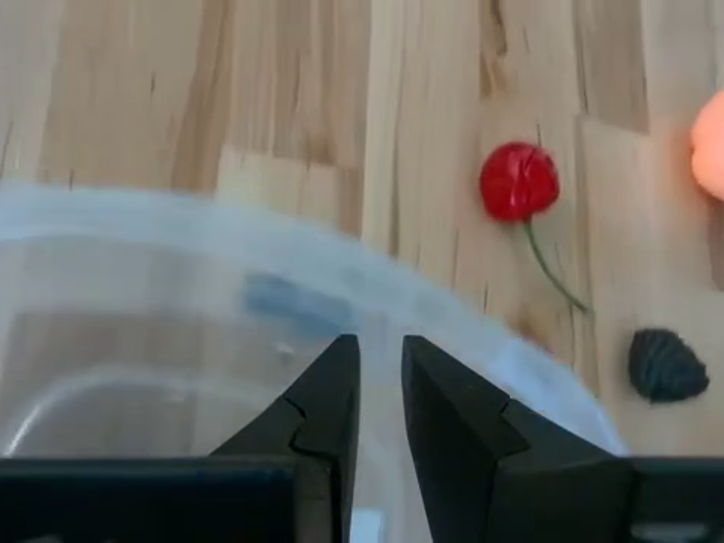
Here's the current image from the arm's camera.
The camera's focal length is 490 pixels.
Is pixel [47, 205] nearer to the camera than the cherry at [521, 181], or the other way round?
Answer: Pixel [47, 205] is closest.
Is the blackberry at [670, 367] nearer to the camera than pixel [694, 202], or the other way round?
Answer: The blackberry at [670, 367] is closest.
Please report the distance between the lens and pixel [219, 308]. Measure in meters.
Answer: 0.133 m, roughly.
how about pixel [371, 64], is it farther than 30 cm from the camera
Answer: No.
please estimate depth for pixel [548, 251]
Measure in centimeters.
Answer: It's 17.7 cm away.
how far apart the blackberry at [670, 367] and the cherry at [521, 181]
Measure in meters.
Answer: Roughly 0.083 m.
